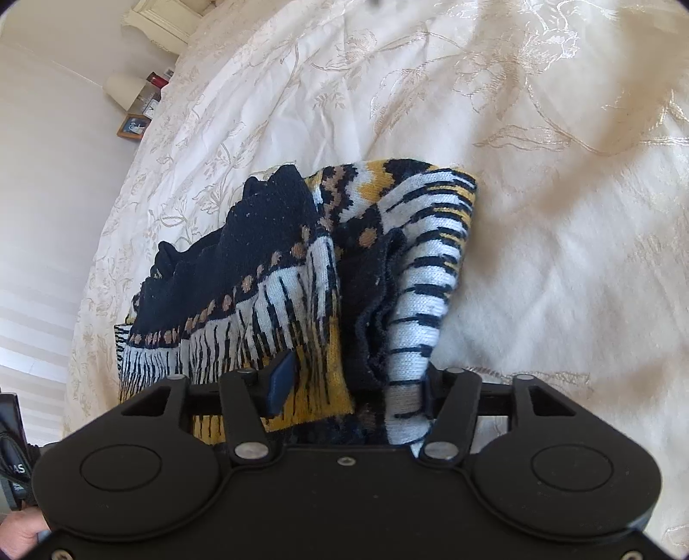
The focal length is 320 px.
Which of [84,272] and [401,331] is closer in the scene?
[401,331]

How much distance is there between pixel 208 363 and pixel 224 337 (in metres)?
0.03

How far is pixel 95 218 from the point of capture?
49.46 inches

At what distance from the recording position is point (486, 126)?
0.14 m

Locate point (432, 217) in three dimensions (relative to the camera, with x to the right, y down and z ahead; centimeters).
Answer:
(3.4, -2.5, 12.6)

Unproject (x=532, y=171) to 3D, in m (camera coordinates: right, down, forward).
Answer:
(0.082, -0.048, 0.121)

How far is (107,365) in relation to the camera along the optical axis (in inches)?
15.66

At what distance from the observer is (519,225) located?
0.398 feet

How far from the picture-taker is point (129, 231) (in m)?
0.54

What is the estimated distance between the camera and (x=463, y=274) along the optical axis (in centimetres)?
13.5

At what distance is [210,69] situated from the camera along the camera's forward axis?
25.20 inches

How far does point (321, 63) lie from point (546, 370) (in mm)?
296

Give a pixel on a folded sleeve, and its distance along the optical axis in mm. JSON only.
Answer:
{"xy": [422, 276], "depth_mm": 115}

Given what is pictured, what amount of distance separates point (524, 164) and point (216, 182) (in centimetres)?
30.1

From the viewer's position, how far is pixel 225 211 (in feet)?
0.94

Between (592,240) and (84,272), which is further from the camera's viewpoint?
(84,272)

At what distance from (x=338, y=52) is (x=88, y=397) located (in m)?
0.69

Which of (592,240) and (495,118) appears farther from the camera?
(495,118)
